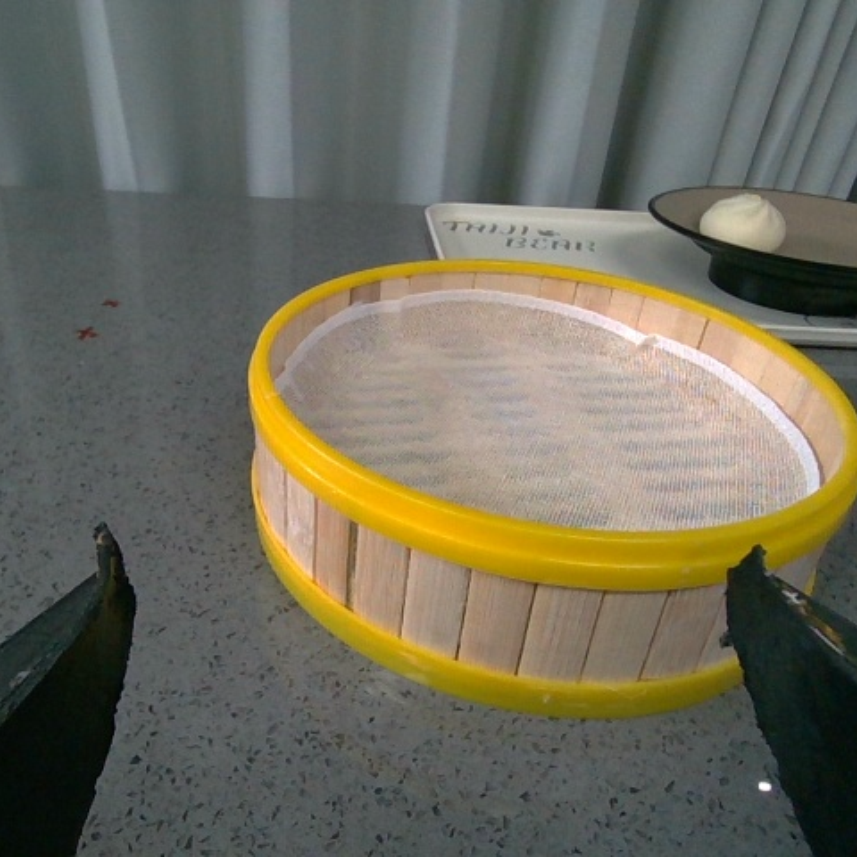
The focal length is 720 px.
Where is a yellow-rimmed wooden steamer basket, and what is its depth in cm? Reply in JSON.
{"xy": [545, 616], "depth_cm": 19.0}
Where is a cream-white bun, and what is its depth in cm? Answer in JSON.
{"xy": [747, 222], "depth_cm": 50.1}
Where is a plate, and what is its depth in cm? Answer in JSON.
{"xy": [847, 250], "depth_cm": 52.7}
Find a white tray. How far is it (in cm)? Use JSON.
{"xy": [613, 241], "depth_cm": 65.2}
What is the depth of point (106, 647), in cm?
8.8
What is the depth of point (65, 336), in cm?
42.2
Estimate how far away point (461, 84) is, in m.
0.652
